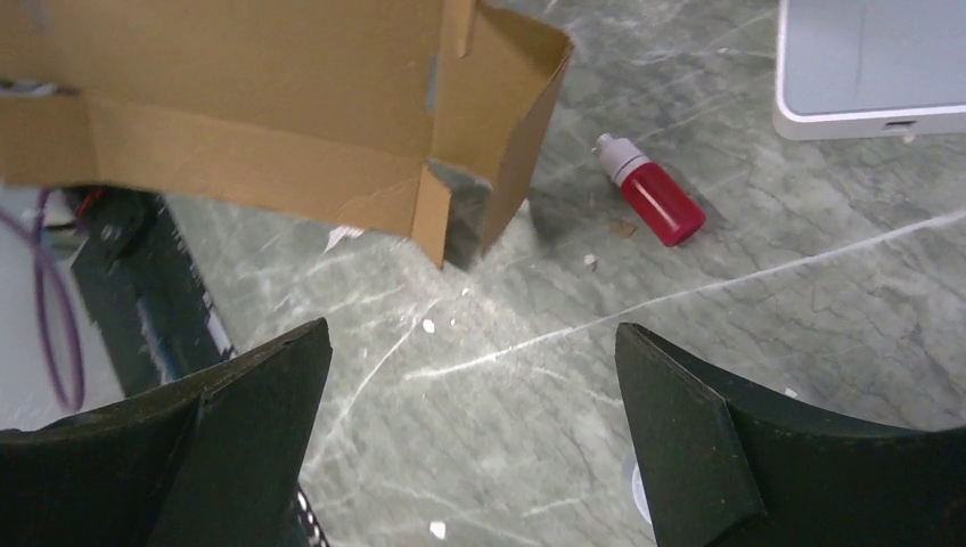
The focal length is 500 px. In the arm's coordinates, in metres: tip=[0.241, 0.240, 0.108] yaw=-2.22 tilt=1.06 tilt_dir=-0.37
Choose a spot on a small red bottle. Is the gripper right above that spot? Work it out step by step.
Small red bottle: pixel (651, 194)
Where the gripper would land: (571, 333)
Error right in the image ≈ 0.041 m
Error up in the image ≈ 0.058 m
Image right, in the arm's axes = (cos(yaw), sin(yaw)) = (cos(-2.22), sin(-2.22)) = (-0.605, -0.797)
Image up, in the arm's axes = (-sin(yaw), cos(yaw)) = (0.797, -0.605)
Move = error right × image right + error up × image up = 0.041 × (-0.605, -0.797) + 0.058 × (0.797, -0.605) = (0.021, -0.068) m
Goal = tip + move = (0.241, 0.240) + (0.021, -0.068) = (0.262, 0.172) m
Length of the move = √(0.021² + (-0.068)²) = 0.071 m
Lined up (within 0.02 m)? 0.071 ≥ 0.02, so no
